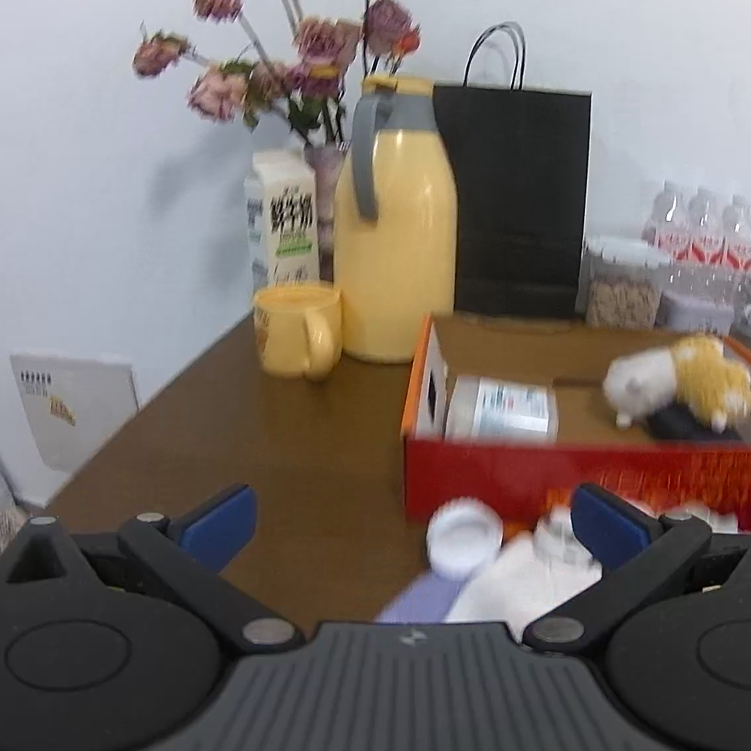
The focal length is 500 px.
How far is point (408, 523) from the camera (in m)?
0.31
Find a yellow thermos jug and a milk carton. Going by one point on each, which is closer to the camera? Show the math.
Yellow thermos jug: pixel (394, 202), depth ≈ 48.1 cm
Milk carton: pixel (280, 187), depth ≈ 55.7 cm
Compare the depths: 48.1 < 55.7
Answer: yellow thermos jug
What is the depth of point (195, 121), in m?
0.70
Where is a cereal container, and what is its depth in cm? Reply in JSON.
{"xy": [629, 270], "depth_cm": 59.8}
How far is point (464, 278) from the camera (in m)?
0.65
